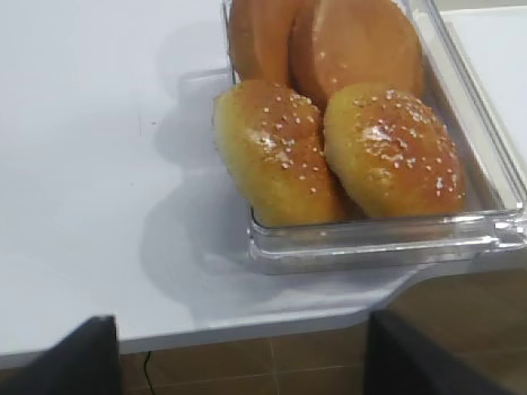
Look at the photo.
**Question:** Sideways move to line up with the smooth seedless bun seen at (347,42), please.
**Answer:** 6 cm right

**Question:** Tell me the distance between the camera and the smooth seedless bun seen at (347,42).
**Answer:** 32 cm

